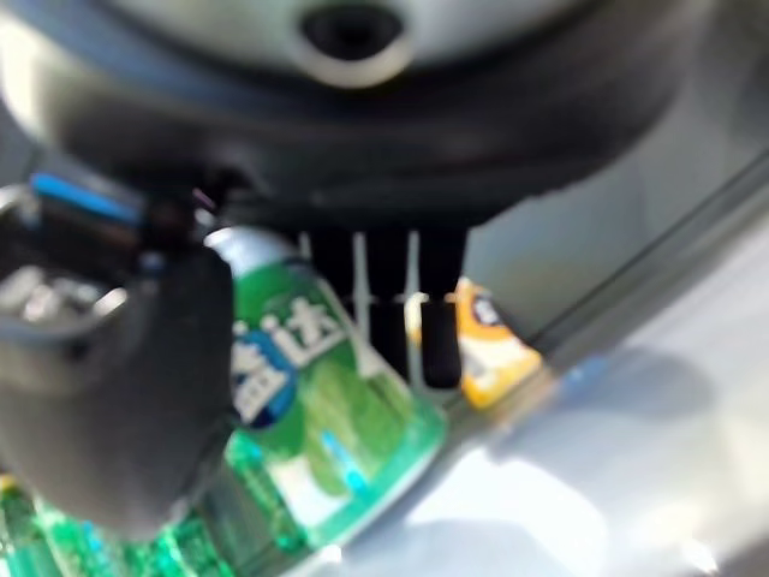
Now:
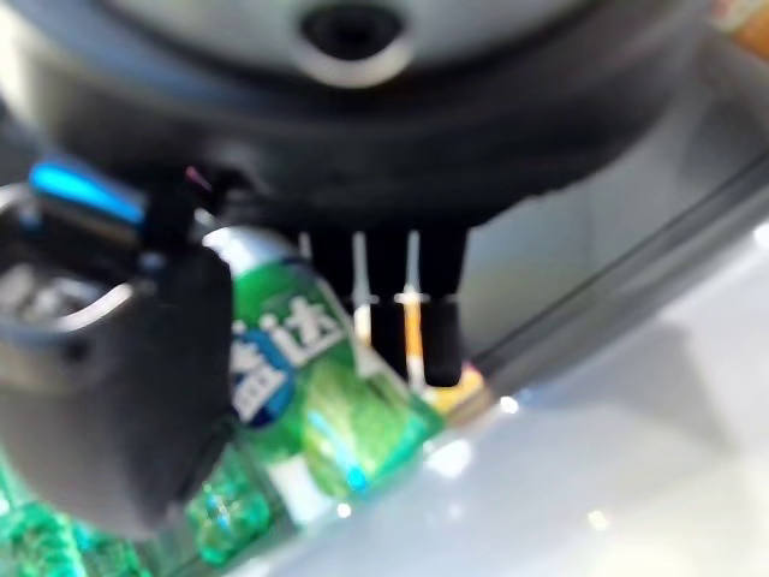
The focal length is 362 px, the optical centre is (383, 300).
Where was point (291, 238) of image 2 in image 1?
on the gripper
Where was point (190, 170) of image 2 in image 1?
on the gripper
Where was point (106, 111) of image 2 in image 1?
on the gripper
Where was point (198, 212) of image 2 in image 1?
on the gripper
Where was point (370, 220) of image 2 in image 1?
on the gripper
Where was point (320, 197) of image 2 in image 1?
on the gripper
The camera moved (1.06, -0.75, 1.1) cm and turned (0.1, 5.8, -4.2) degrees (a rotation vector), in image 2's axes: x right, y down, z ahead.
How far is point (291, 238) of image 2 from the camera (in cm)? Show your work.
Same point in image 1: it moves with the camera, so can't triangulate
Depth ~ 9.2 cm
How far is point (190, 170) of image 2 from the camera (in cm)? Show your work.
Same point in image 1: it moves with the camera, so can't triangulate
Depth ~ 5.5 cm
